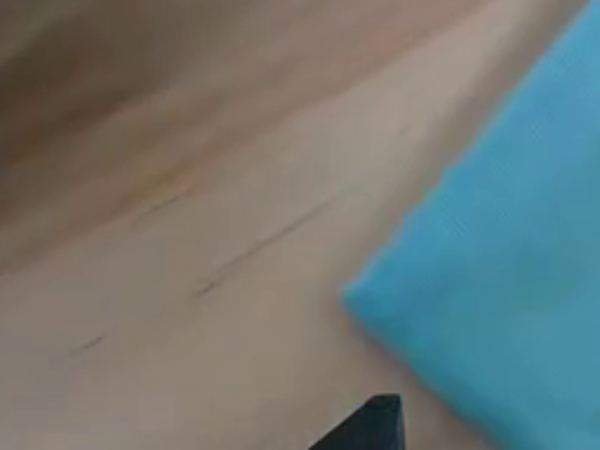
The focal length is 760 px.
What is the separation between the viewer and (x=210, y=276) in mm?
110

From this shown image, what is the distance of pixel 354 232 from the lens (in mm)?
113

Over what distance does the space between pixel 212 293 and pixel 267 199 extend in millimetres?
15

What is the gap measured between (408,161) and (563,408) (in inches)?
1.97

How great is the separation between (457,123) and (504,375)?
4.1 centimetres

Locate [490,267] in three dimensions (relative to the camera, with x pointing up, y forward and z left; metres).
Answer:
(-0.007, 0.117, -0.030)

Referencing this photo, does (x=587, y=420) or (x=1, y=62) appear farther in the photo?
(x=587, y=420)

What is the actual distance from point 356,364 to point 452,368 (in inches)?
0.62

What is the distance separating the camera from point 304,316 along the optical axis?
0.113 metres

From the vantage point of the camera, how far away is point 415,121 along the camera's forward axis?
0.370 feet

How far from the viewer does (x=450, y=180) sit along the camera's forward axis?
0.375ft

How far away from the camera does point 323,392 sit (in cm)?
11.5

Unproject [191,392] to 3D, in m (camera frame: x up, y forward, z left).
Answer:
(-0.024, 0.111, 0.015)

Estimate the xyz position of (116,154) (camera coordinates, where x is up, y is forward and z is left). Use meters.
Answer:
(0.009, 0.106, 0.023)

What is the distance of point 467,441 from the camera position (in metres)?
0.120

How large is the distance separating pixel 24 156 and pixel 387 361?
0.056 meters

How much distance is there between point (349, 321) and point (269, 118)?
31 mm

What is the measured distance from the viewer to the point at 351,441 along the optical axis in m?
0.087

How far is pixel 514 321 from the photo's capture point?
0.119 meters
